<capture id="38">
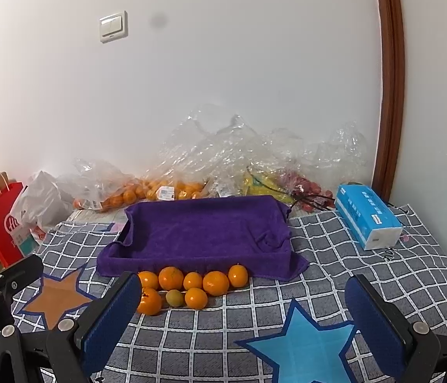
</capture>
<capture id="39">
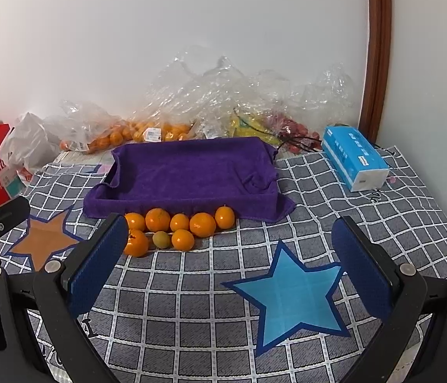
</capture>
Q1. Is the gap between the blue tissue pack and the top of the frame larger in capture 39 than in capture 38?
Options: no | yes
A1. no

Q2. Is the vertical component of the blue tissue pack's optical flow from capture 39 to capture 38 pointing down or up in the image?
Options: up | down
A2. down

